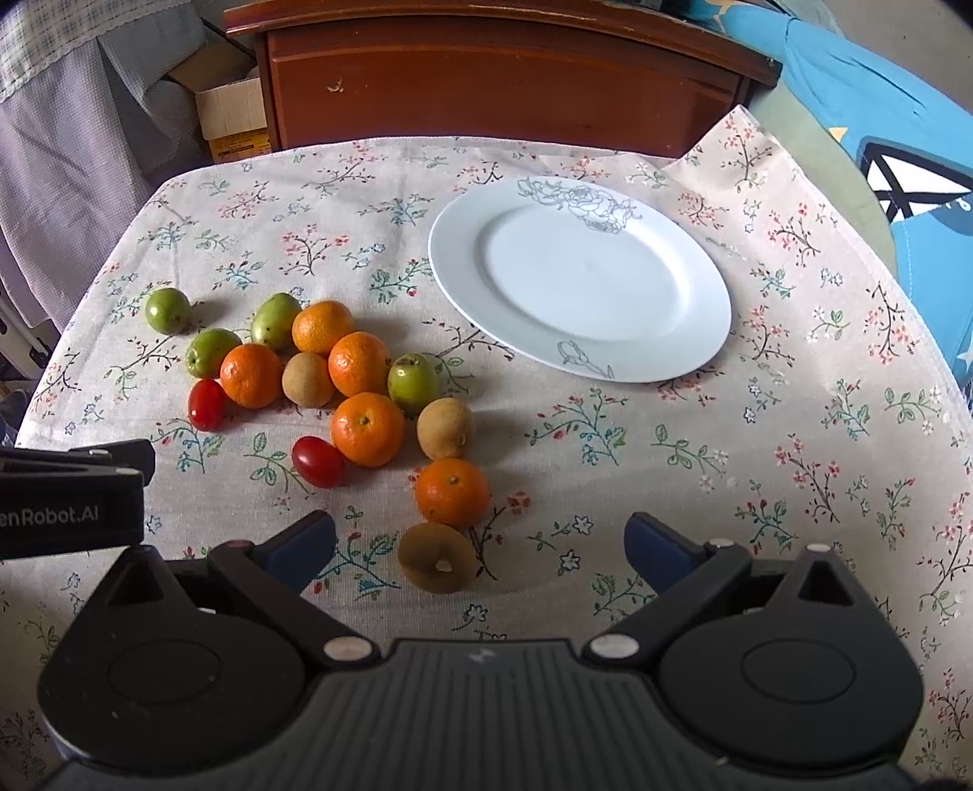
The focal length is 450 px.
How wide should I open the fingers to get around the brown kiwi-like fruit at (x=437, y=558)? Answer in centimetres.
3 centimetres

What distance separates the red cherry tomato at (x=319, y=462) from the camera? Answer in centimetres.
18 centimetres

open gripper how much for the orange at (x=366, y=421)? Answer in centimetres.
3 centimetres

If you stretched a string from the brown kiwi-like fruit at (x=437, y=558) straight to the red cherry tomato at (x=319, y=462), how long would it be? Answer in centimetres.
7 centimetres

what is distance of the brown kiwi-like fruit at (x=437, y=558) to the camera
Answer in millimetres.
156 millimetres

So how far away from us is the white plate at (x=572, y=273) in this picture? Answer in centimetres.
28 centimetres

